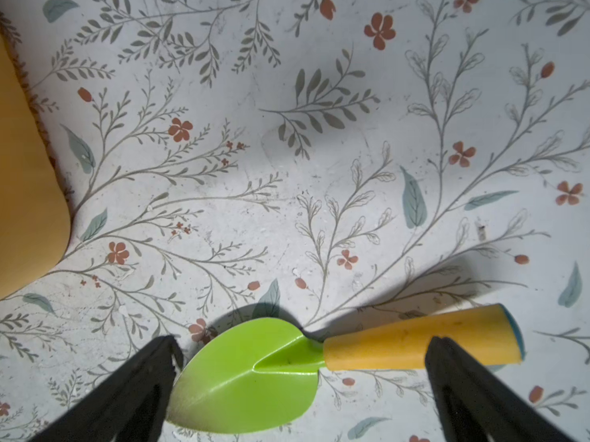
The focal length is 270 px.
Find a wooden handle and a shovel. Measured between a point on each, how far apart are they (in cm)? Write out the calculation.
Wooden handle: at (392, 346), depth: about 14.8 cm
Shovel: at (245, 386), depth: about 18.5 cm
Difference in the image plane: about 9.9 cm
Depth difference = 18.5 - 14.8 = 3.7 cm
Straight-line distance = sqrt(difference in the image plane^2 + depth difference^2) = sqrt(9.9^2 + 3.7^2) = 10.6 cm
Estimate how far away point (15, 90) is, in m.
0.164
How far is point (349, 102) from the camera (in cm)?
16.1
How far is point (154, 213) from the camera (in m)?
0.180
